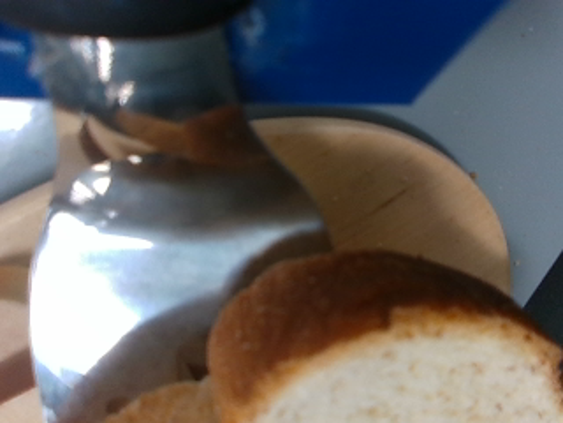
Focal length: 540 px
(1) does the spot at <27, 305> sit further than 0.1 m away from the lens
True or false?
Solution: False.
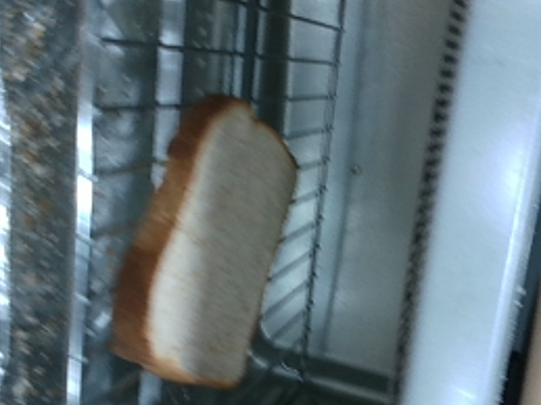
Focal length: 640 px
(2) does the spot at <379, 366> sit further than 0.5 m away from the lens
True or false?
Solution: False.
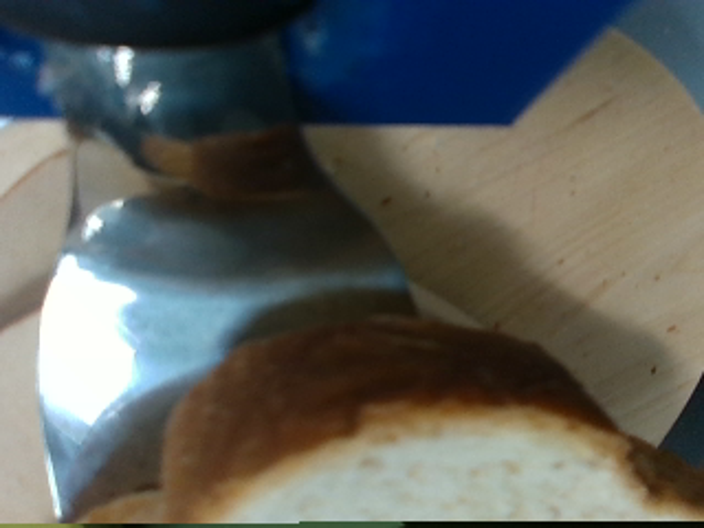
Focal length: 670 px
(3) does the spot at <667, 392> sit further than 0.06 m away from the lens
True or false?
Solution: True.
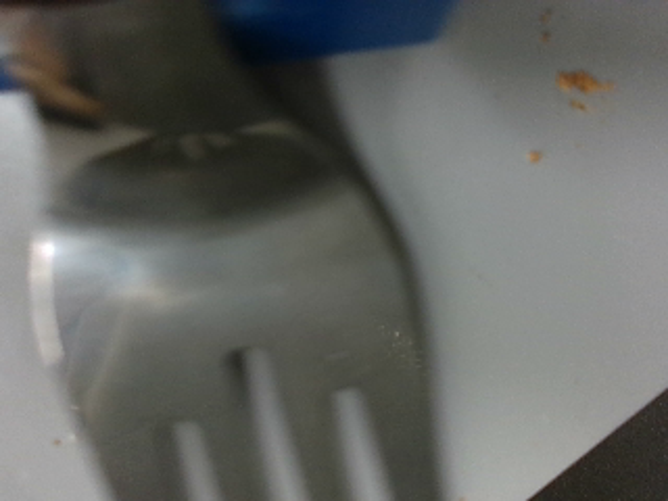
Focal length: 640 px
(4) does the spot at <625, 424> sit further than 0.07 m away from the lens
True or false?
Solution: True.
